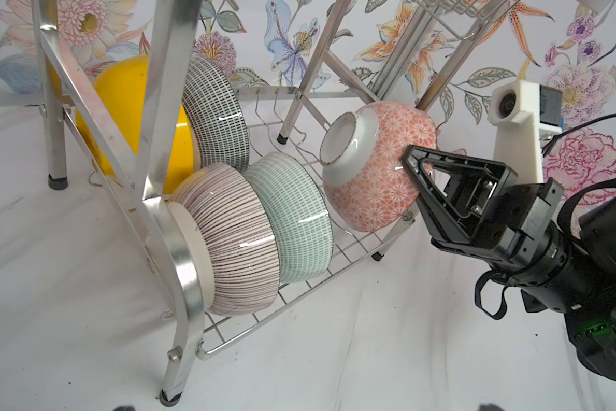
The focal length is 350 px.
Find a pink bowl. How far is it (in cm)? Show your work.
Location: (370, 189)
Endpoints: (321, 145), (409, 178)
Size in the image = √((409 - 321)² + (178 - 145)²) = 94 px
Physical size ≈ 8.3 cm
Depth = focal length · physical size / size in the image = 350 · 8.3 / 94 = 30.9 cm
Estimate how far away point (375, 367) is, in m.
0.38
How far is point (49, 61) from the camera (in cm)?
26.2
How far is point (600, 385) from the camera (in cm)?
53.5
